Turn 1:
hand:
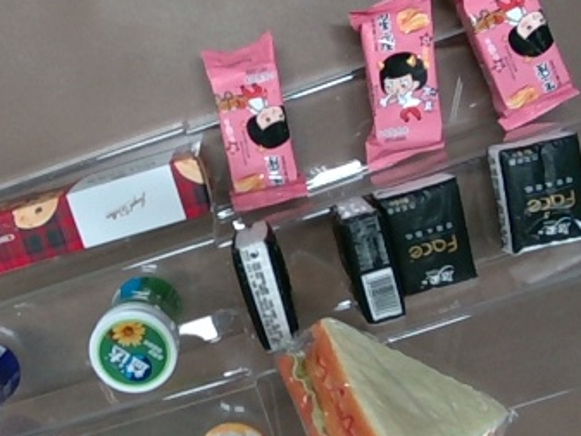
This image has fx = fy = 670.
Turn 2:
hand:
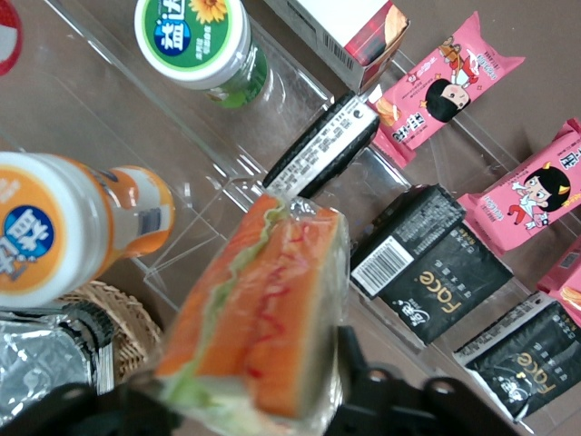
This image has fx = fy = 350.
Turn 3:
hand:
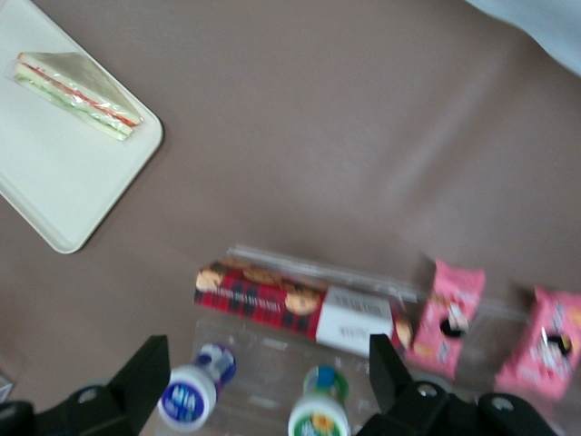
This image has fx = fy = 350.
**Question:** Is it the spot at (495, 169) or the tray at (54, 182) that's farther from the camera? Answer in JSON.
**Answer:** {"estimate": "tray at (54, 182)"}

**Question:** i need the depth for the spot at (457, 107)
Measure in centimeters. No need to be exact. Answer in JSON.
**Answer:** {"estimate_cm": 45}

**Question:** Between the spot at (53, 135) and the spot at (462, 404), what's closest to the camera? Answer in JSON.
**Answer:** {"estimate": "spot at (462, 404)"}

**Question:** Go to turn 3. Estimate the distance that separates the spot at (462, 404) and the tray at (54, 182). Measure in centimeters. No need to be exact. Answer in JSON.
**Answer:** {"estimate_cm": 63}

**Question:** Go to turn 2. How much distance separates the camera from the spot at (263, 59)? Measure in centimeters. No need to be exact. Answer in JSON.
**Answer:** {"estimate_cm": 24}

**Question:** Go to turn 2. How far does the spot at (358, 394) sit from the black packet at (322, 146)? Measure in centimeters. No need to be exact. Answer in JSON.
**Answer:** {"estimate_cm": 13}

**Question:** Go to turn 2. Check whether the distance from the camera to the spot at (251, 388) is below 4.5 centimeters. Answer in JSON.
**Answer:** {"estimate": false}

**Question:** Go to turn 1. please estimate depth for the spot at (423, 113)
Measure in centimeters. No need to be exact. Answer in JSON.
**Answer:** {"estimate_cm": 50}

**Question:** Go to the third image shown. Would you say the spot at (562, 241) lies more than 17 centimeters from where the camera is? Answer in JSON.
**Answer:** {"estimate": true}

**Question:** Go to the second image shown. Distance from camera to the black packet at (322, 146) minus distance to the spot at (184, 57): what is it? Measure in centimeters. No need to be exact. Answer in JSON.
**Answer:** {"estimate_cm": 3}

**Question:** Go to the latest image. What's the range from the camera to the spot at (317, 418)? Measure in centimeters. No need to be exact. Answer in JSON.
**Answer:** {"estimate_cm": 31}

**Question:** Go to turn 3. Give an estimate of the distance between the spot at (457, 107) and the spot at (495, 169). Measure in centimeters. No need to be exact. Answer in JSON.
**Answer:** {"estimate_cm": 9}

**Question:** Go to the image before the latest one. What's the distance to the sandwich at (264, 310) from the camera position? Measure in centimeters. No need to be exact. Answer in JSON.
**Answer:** {"estimate_cm": 11}

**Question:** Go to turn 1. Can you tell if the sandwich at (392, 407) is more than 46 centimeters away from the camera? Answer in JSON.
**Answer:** {"estimate": false}

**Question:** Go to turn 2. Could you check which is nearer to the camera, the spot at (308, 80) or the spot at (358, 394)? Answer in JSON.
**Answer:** {"estimate": "spot at (358, 394)"}

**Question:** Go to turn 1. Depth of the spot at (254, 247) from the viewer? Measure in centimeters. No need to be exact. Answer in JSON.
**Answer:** {"estimate_cm": 42}

